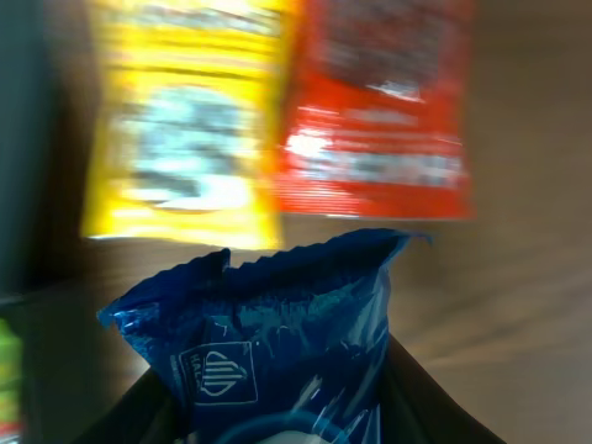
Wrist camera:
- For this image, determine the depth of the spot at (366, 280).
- 75 millimetres
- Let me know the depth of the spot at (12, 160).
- 220 millimetres
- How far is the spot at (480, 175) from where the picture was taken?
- 252 millimetres
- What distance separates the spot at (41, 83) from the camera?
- 247 millimetres
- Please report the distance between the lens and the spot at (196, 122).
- 230 millimetres
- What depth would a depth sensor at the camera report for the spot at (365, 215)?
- 246 millimetres
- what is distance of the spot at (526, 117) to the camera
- 249 millimetres
